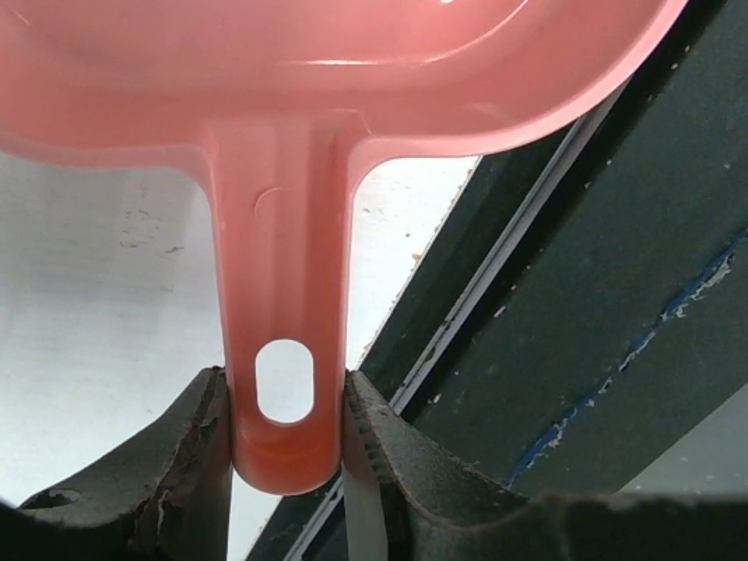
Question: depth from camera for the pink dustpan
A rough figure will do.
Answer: Approx. 5 inches.

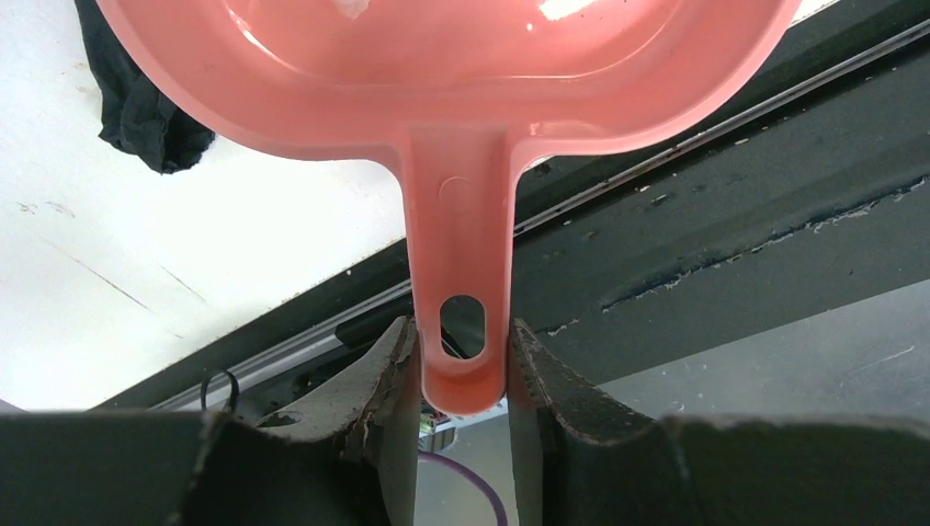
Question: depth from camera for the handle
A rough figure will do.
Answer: Approx. 5 inches.

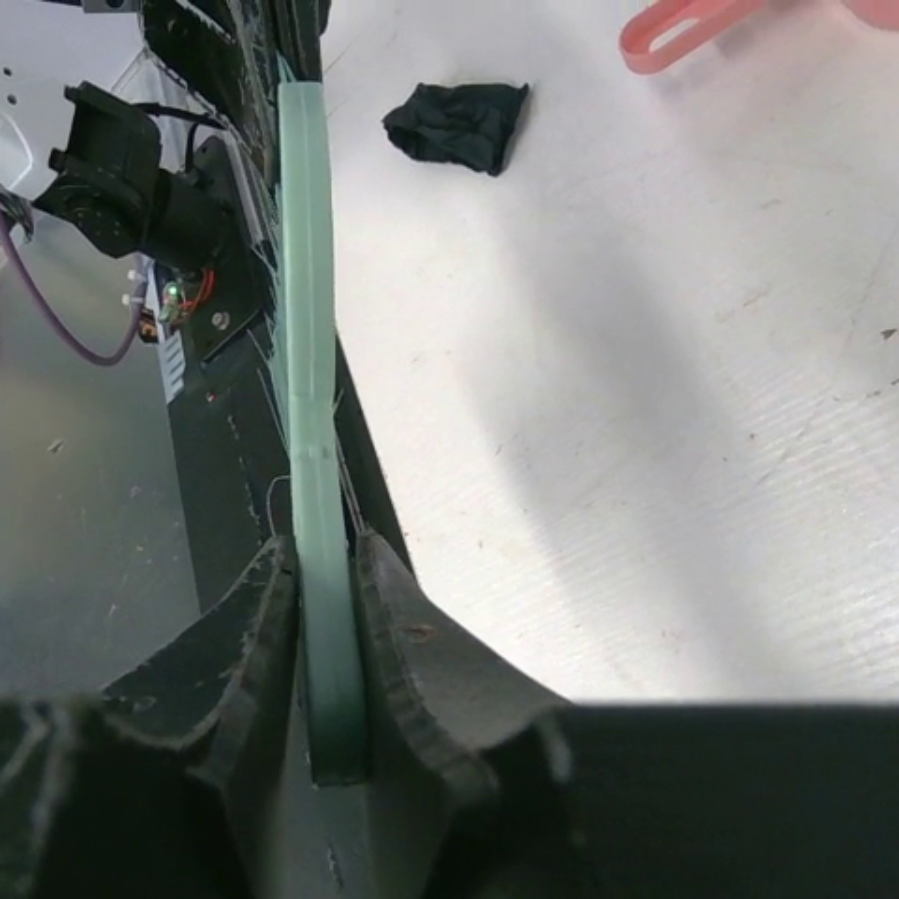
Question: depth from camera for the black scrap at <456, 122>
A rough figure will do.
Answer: Approx. 18 inches.

